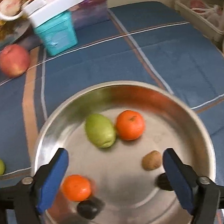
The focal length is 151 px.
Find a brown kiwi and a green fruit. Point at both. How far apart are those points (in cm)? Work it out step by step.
Brown kiwi: pixel (151, 161), depth ≈ 18.0 cm
Green fruit: pixel (100, 130), depth ≈ 18.4 cm
Difference in the image plane ≈ 7.6 cm
Depth difference = 18.4 - 18.0 = 0.4 cm
Distance = √(difference in the image plane² + depth difference²) = √(7.6² + 0.4²) = 7.6 cm
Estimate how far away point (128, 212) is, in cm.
16.2
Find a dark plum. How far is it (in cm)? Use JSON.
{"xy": [87, 209], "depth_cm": 15.1}
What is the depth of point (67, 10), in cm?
25.8
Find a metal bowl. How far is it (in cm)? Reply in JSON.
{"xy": [71, 113], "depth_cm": 21.4}
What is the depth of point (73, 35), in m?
0.299
